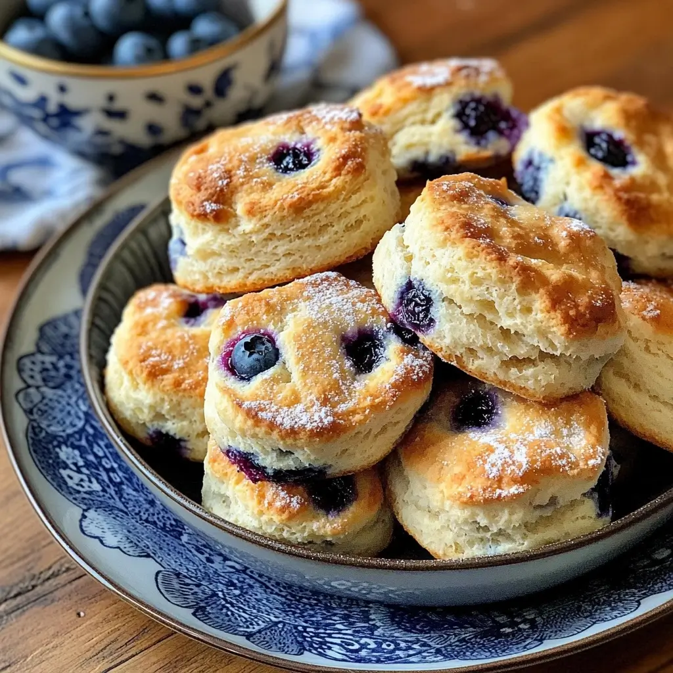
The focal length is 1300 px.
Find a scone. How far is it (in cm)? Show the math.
Position in the image: (502, 286)
Opposite edges: (395, 226), (611, 353)
Size in the image = √((611 − 395)² + (353 − 226)²) = 251 px
Physical size ≈ 6.5 cm
Depth = focal length × physical size / size in the image = 1300 × 6.5 / 251 = 33.7 cm
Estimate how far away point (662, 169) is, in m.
0.40
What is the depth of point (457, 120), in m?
0.40
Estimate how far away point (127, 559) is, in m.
0.36
